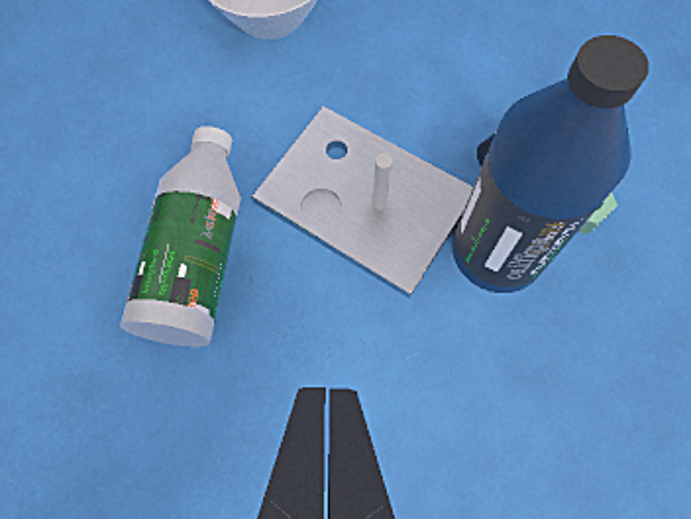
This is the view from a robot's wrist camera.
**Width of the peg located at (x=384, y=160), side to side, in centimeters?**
~1.1 centimeters.

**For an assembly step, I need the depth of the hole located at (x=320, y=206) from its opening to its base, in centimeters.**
~0.6 centimeters.

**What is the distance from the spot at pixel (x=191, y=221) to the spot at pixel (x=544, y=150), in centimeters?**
~23.3 centimeters.

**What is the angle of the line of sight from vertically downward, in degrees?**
~21°.

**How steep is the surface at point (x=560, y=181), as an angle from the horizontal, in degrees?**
~64°.

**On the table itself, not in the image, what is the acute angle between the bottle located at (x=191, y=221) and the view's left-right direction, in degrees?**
~83°.

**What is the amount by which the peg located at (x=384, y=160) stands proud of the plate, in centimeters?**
~6.5 centimeters.

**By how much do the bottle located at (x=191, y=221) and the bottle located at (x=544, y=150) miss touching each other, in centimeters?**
~16.2 centimeters.

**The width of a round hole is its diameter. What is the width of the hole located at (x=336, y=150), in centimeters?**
~1.8 centimeters.

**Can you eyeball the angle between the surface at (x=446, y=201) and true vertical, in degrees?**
~90°.

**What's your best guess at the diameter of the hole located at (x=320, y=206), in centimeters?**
~3.2 centimeters.

